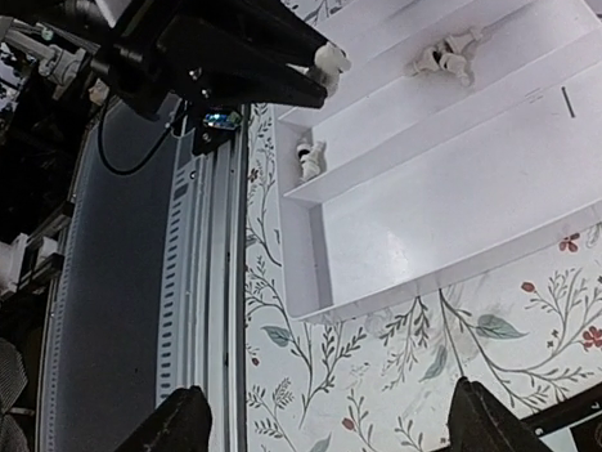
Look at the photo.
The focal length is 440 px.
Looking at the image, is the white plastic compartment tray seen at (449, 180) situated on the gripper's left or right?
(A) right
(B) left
A

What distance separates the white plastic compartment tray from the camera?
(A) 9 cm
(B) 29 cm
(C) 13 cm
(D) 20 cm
B

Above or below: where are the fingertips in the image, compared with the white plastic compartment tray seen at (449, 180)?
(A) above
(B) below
B

